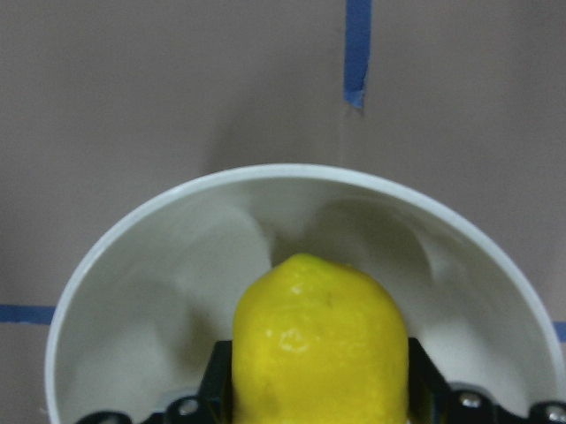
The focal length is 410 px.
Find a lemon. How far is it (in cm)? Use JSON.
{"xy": [321, 349], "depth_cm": 12.5}
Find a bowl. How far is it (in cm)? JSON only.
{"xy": [150, 298], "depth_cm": 15.9}
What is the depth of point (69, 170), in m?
0.18
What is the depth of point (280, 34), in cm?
16.4
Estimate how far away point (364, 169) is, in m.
0.17
